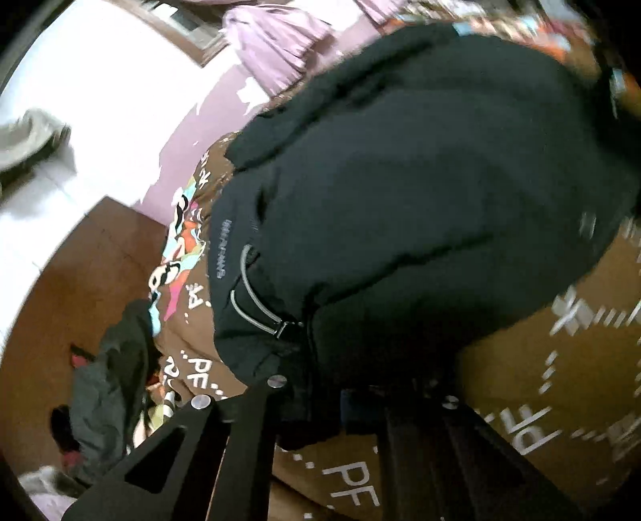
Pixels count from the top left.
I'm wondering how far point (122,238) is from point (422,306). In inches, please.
They're about 50.6 inches apart.
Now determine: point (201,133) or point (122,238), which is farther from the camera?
It's point (201,133).
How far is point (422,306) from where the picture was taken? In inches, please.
It's about 3.2 inches away.
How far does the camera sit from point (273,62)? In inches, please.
33.2 inches from the camera.
